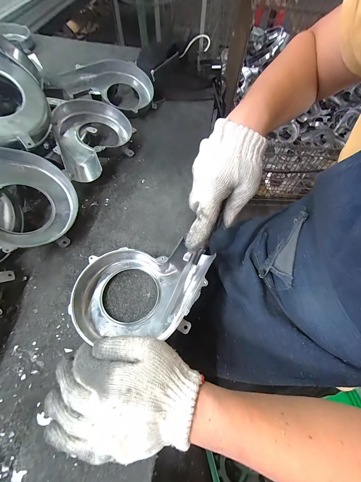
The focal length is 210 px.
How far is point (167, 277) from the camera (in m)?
0.281
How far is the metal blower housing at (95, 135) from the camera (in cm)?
43.2
